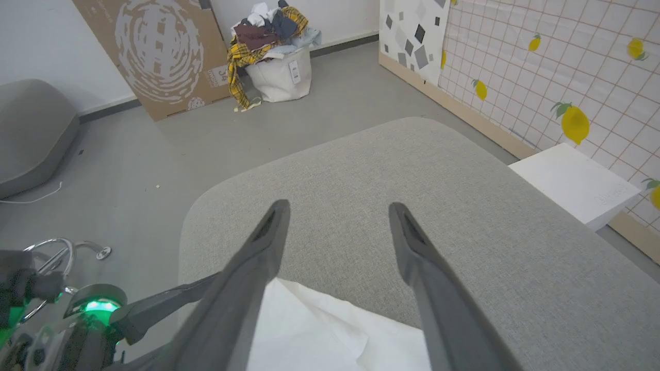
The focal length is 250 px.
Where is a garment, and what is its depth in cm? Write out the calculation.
Location: (253, 35)
Edge pixels: (238, 40), (266, 29)
Size in the image = √((266 - 238)² + (40 - 29)²) = 30 px
Actual size ≈ 14.9 cm
Depth = focal length × actual size / size in the image = 250 × 14.9 / 30 = 124.2 cm
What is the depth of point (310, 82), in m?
1.632
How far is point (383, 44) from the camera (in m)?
1.487
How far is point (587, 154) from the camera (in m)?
0.676
